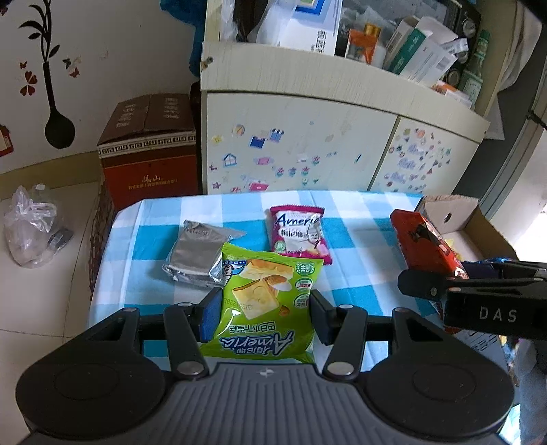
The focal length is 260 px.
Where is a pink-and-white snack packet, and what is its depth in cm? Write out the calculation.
Location: (297, 234)
Endpoints: (269, 240), (322, 232)
Size in pixels = √((322 − 269)² + (240 − 232)²) = 54 px
Physical size ≈ 6.5 cm
Distance = focal length × physical size / size in pixels = 260 × 6.5 / 54 = 31.3 cm
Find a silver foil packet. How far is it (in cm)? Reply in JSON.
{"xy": [196, 256], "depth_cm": 24.5}
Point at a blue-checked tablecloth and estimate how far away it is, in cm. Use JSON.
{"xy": [348, 236], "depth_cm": 32.4}
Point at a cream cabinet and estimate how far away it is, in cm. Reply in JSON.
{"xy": [308, 137], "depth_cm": 31.1}
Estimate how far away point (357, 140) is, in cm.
32.7
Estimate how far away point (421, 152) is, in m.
0.361
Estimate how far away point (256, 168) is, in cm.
33.2
